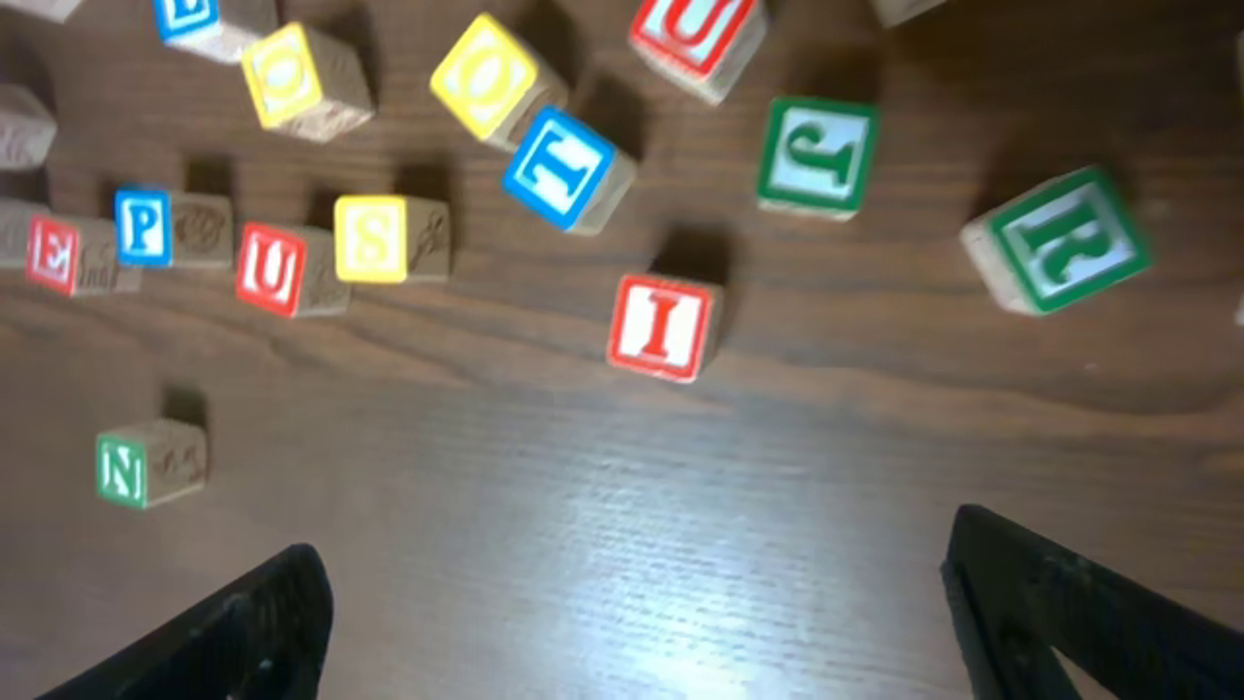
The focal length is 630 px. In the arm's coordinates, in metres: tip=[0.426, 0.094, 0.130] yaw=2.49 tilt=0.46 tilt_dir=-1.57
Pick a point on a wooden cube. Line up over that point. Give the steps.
Wooden cube: pixel (148, 454)
Going straight down, the gripper lands at: (727, 420)
Gap right in the image: about -0.248 m
Gap up in the image: about -0.027 m
Image right, in the arm's axes = (cos(yaw), sin(yaw)) = (cos(2.49), sin(2.49)) = (-0.795, 0.606)
Image up, in the arm's axes = (-sin(yaw), cos(yaw)) = (-0.606, -0.795)
Move = gap right * image right + gap up * image up = -0.248 * (-0.795, 0.606) + (-0.027) * (-0.606, -0.795) = (0.214, -0.129) m
Target = tip + move = (0.426, 0.094) + (0.214, -0.129) = (0.640, -0.035) m
Distance to move = sqrt(0.214^2 + (-0.129)^2) = 0.250 m
Already lined up (within 0.02 m)? 0.250 >= 0.02, so no
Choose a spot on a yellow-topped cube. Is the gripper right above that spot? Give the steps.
Yellow-topped cube: pixel (494, 84)
Going straight down, the gripper lands at: (727, 420)
Gap right in the image: about -0.073 m
Gap up in the image: about 0.113 m
Image right, in the arm's axes = (cos(yaw), sin(yaw)) = (cos(2.49), sin(2.49)) = (-0.795, 0.606)
Image up, in the arm's axes = (-sin(yaw), cos(yaw)) = (-0.606, -0.795)
Move = gap right * image right + gap up * image up = -0.073 * (-0.795, 0.606) + 0.113 * (-0.606, -0.795) = (-0.010, -0.134) m
Target = tip + move = (0.426, 0.094) + (-0.010, -0.134) = (0.416, -0.040) m
Distance to move = sqrt((-0.010)^2 + (-0.134)^2) = 0.134 m
Lined up (within 0.02 m)? 0.134 >= 0.02, so no
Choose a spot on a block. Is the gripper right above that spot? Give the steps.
Block: pixel (300, 67)
Going straight down, the gripper lands at: (727, 420)
Gap right in the image: about -0.151 m
Gap up in the image: about 0.126 m
Image right, in the arm's axes = (cos(yaw), sin(yaw)) = (cos(2.49), sin(2.49)) = (-0.795, 0.606)
Image up, in the arm's axes = (-sin(yaw), cos(yaw)) = (-0.606, -0.795)
Move = gap right * image right + gap up * image up = -0.151 * (-0.795, 0.606) + 0.126 * (-0.606, -0.795) = (0.044, -0.192) m
Target = tip + move = (0.426, 0.094) + (0.044, -0.192) = (0.470, -0.098) m
Distance to move = sqrt(0.044^2 + (-0.192)^2) = 0.197 m
Lined up (within 0.02 m)? 0.197 >= 0.02, so no
